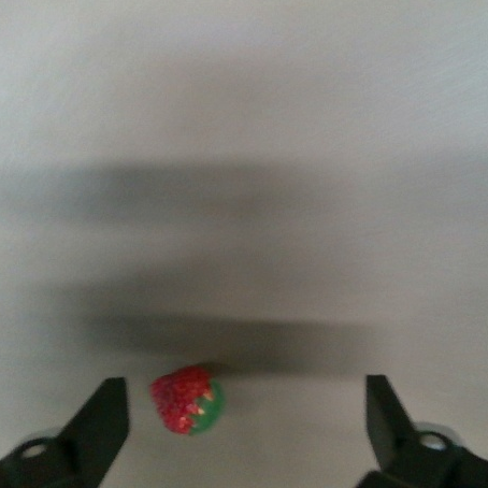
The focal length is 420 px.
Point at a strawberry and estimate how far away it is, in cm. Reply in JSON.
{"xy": [187, 396], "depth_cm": 20.2}
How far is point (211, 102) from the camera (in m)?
0.195
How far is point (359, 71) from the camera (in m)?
0.183
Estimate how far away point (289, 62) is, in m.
0.186
